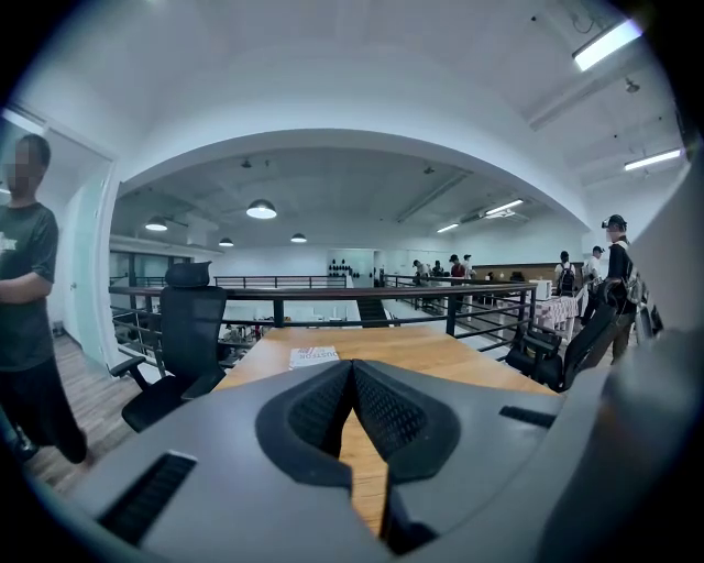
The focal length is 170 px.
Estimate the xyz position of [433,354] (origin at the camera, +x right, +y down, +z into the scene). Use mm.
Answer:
(348, 323, 652)

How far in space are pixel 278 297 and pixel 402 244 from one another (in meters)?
5.860

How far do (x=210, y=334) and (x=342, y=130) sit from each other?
178.0 cm

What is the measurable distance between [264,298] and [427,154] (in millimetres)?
1933

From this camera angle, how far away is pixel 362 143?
1.246 meters

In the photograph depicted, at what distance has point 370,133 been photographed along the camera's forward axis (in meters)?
1.133

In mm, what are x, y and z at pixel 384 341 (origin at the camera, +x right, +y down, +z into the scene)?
(154, 310, 812)

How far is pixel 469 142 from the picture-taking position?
48.94 inches

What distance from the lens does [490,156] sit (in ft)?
4.194

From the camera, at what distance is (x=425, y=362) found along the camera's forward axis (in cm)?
59.1

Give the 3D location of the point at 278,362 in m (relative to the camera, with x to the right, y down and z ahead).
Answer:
(-0.302, 0.328, 0.595)

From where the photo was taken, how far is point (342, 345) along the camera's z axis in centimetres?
77.0

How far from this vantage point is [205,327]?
79.9 centimetres

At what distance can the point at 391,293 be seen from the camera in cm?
115.6

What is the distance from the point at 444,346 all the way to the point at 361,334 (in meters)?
0.445

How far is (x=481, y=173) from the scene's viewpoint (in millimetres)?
1448
